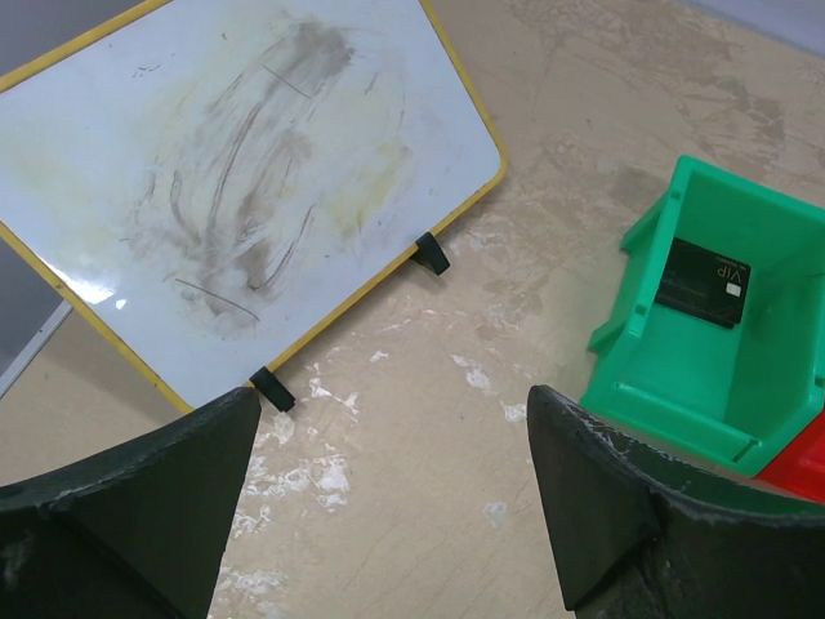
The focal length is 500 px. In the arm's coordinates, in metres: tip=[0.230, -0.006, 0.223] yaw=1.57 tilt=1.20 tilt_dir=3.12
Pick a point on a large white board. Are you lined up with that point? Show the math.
Large white board: pixel (215, 170)
Where the gripper would land if lowered straight down: (390, 460)
Offset right in the image ≈ -0.108 m
Offset up in the image ≈ 0.159 m
Image right, in the arm's axes = (cos(yaw), sin(yaw)) = (cos(1.57), sin(1.57)) = (0.001, 1.000)
Image up, in the arm's axes = (-sin(yaw), cos(yaw)) = (-1.000, 0.001)
Move = offset right × image right + offset up × image up = -0.108 × (0.001, 1.000) + 0.159 × (-1.000, 0.001) = (-0.159, -0.108) m
Goal = tip + move = (0.230, -0.006) + (-0.159, -0.108) = (0.071, -0.114) m
Distance to move = √((-0.159)² + (-0.108)²) = 0.192 m
Lined up (within 0.02 m)? 0.192 ≥ 0.02, so no
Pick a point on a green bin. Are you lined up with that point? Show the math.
Green bin: pixel (728, 393)
Where the gripper would land if lowered straight down: (390, 460)
Offset right in the image ≈ 0.250 m
Offset up in the image ≈ 0.046 m
Image right, in the arm's axes = (cos(yaw), sin(yaw)) = (cos(1.57), sin(1.57)) = (0.001, 1.000)
Image up, in the arm's axes = (-sin(yaw), cos(yaw)) = (-1.000, 0.001)
Move = offset right × image right + offset up × image up = 0.250 × (0.001, 1.000) + 0.046 × (-1.000, 0.001) = (-0.046, 0.250) m
Goal = tip + move = (0.230, -0.006) + (-0.046, 0.250) = (0.184, 0.244) m
Distance to move = √((-0.046)² + 0.250²) = 0.254 m
Lined up (within 0.02 m)? 0.254 ≥ 0.02, so no
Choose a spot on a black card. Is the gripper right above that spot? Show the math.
Black card: pixel (703, 284)
Where the gripper would land if lowered straight down: (390, 460)
Offset right in the image ≈ 0.243 m
Offset up in the image ≈ 0.131 m
Image right, in the arm's axes = (cos(yaw), sin(yaw)) = (cos(1.57), sin(1.57)) = (0.001, 1.000)
Image up, in the arm's axes = (-sin(yaw), cos(yaw)) = (-1.000, 0.001)
Move = offset right × image right + offset up × image up = 0.243 × (0.001, 1.000) + 0.131 × (-1.000, 0.001) = (-0.131, 0.243) m
Goal = tip + move = (0.230, -0.006) + (-0.131, 0.243) = (0.099, 0.237) m
Distance to move = √((-0.131)² + 0.243²) = 0.276 m
Lined up (within 0.02 m)? 0.276 ≥ 0.02, so no
